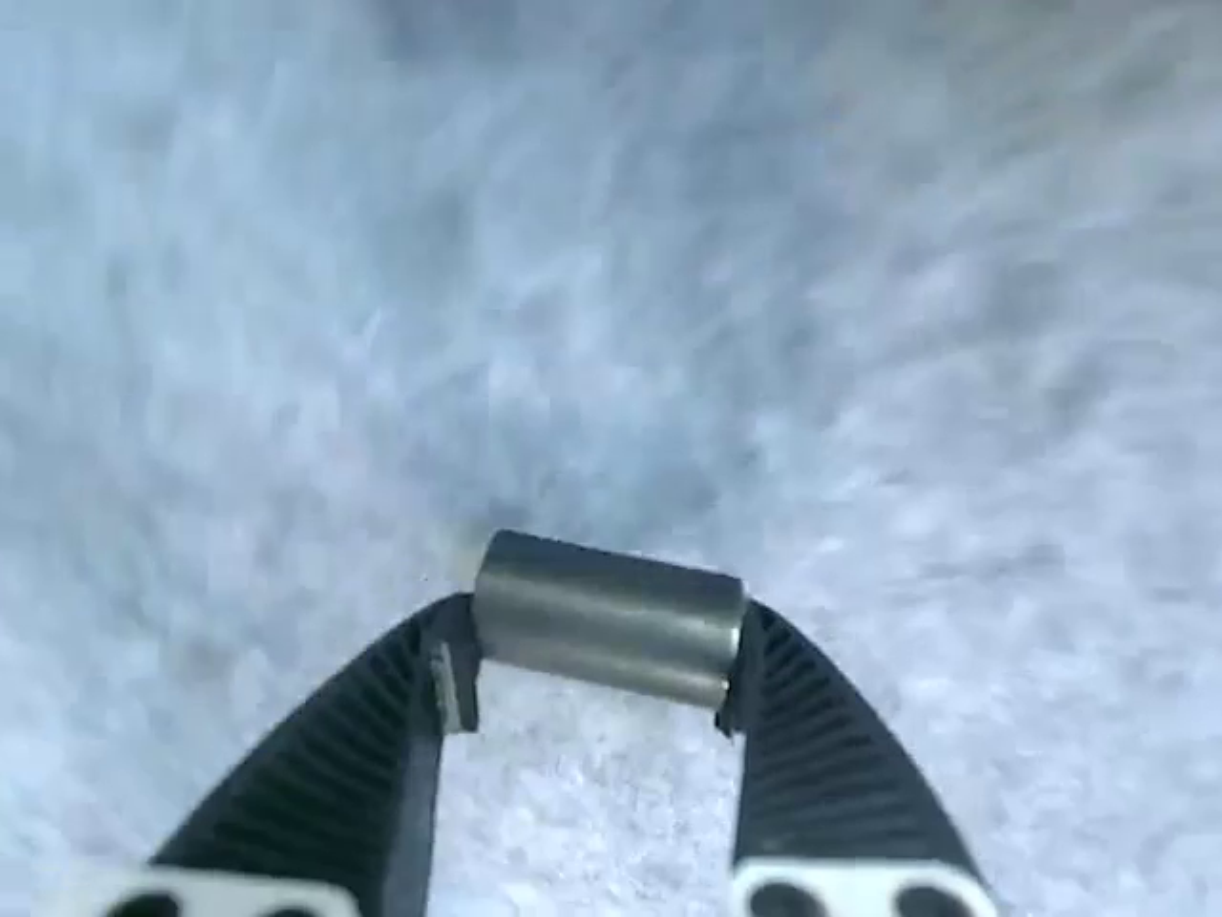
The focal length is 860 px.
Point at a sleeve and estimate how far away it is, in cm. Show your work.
Position in the image: (608, 618)
Edges: (474, 588), (738, 646)
Size in the image = sqrt((738 - 474)^2 + (646 - 588)^2) = 270 px
Real size ≈ 3.6 cm
Distance from the camera = focal length * real size / size in the image = 860 * 3.6 / 270 = 11.5 cm
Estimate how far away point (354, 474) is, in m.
0.129
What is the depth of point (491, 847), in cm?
16.1
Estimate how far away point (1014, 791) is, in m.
0.151
